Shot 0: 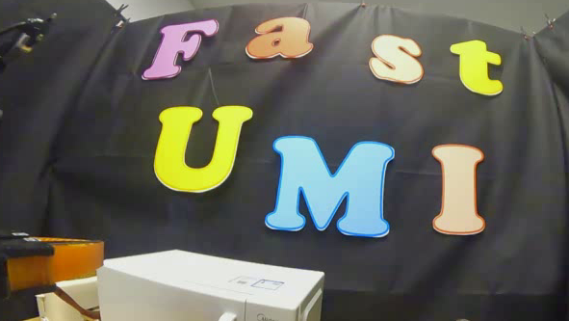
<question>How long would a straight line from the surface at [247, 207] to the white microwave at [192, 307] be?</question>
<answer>475 millimetres</answer>
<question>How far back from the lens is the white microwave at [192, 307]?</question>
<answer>404 millimetres</answer>
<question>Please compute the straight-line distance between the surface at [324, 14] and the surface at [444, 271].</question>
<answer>1073 millimetres</answer>
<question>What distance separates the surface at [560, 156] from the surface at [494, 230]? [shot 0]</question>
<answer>359 millimetres</answer>
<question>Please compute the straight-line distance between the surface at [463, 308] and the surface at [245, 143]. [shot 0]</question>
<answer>834 millimetres</answer>
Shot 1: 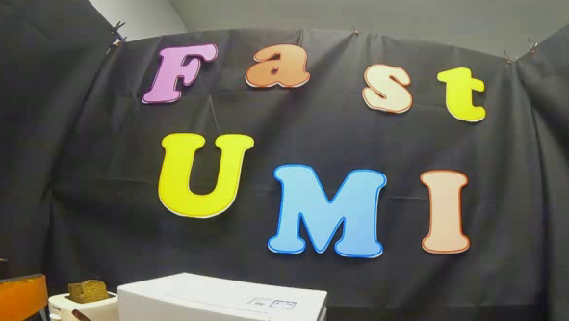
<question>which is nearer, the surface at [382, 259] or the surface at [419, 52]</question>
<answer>The surface at [382, 259]</answer>
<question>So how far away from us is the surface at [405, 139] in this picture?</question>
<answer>942 millimetres</answer>
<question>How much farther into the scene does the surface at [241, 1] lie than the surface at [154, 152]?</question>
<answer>1285 millimetres</answer>
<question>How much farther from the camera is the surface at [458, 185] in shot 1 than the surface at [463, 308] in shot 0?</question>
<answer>217 millimetres</answer>
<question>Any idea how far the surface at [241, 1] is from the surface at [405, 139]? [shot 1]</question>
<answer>2175 millimetres</answer>
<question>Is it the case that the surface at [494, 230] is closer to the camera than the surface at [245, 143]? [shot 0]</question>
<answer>Yes</answer>
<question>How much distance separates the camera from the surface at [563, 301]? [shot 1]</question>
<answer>499 millimetres</answer>
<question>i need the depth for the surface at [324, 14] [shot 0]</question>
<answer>1059 millimetres</answer>
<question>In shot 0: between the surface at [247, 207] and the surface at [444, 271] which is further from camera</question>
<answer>The surface at [247, 207]</answer>
